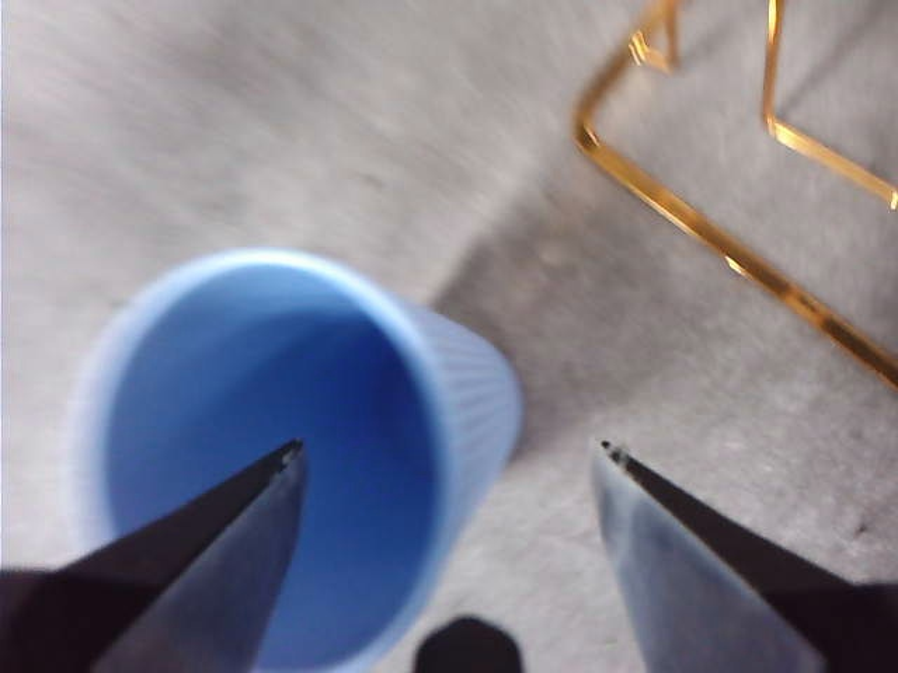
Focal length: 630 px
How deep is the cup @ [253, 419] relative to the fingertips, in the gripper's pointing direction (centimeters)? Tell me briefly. Around 3.8 centimetres to go.
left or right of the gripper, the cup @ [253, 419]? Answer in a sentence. Pretty sure it's left.
